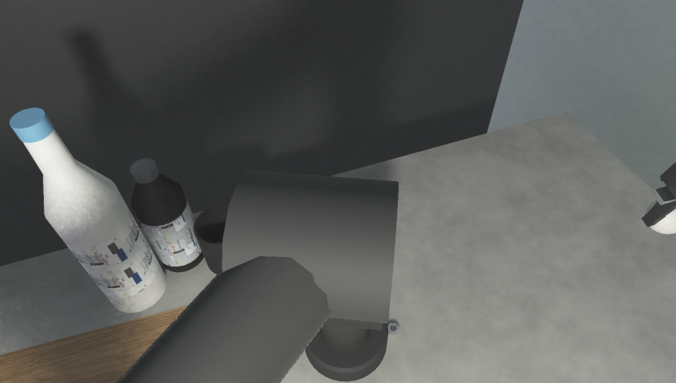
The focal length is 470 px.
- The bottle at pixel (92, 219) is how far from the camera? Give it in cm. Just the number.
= 49.4
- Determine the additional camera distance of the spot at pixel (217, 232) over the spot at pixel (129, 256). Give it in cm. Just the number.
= 12.7
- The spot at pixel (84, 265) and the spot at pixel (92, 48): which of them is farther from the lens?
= spot at pixel (92, 48)
